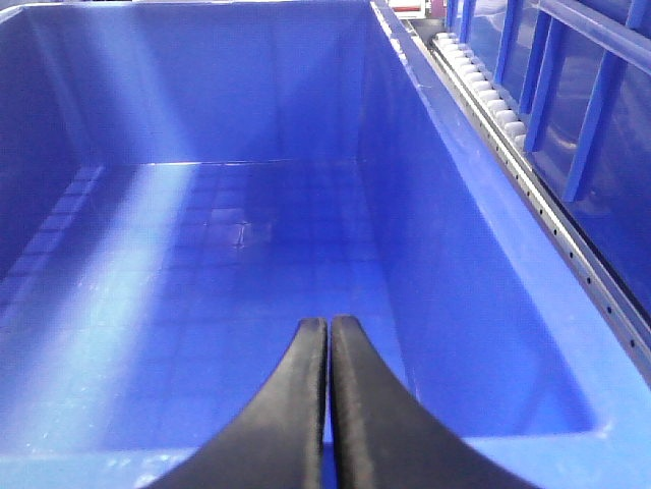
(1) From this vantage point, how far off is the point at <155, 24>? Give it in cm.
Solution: around 47.6 centimetres
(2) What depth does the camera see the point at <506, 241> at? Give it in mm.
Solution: around 177 millimetres
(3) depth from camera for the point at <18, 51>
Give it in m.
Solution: around 0.446 metres
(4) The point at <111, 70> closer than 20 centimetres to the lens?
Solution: no
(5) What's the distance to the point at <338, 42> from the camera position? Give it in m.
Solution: around 0.493 metres
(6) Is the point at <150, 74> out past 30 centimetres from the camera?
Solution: yes
